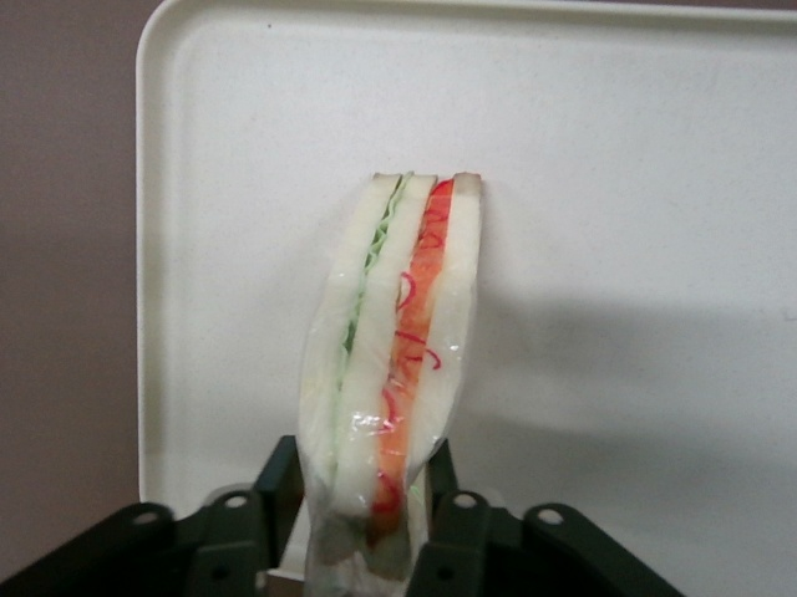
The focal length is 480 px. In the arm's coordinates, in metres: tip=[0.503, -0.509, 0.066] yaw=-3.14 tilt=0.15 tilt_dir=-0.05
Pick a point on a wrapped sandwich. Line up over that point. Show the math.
Wrapped sandwich: pixel (399, 323)
Going straight down, the gripper lands at: (366, 459)
Offset right in the picture ≈ 0.013 m
Offset up in the picture ≈ 0.049 m
Picture right, in the arm's axes = (cos(yaw), sin(yaw)) = (cos(-3.14), sin(-3.14)) = (-1.000, -0.002)
Picture up, in the arm's axes = (-sin(yaw), cos(yaw)) = (0.002, -1.000)
Move = offset right × picture right + offset up × picture up = 0.013 × (-1.000, -0.002) + 0.049 × (0.002, -1.000) = (-0.013, -0.049) m
Target = tip + move = (0.503, -0.509) + (-0.013, -0.049) = (0.490, -0.558) m
Distance to move = √((-0.013)² + (-0.049)²) = 0.051 m
Lined up before moving (within 0.02 m)? 0.051 ≥ 0.02, so no
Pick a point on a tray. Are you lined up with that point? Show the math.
Tray: pixel (623, 187)
Going straight down, the gripper lands at: (366, 459)
Offset right in the picture ≈ 0.096 m
Offset up in the picture ≈ 0.094 m
Picture right, in the arm's axes = (cos(yaw), sin(yaw)) = (cos(-3.14), sin(-3.14)) = (-1.000, -0.002)
Picture up, in the arm's axes = (-sin(yaw), cos(yaw)) = (0.002, -1.000)
Move = offset right × picture right + offset up × picture up = 0.096 × (-1.000, -0.002) + 0.094 × (0.002, -1.000) = (-0.096, -0.094) m
Target = tip + move = (0.503, -0.509) + (-0.096, -0.094) = (0.407, -0.603) m
Distance to move = √((-0.096)² + (-0.094)²) = 0.134 m
Lined up (within 0.02 m)? 0.134 ≥ 0.02, so no
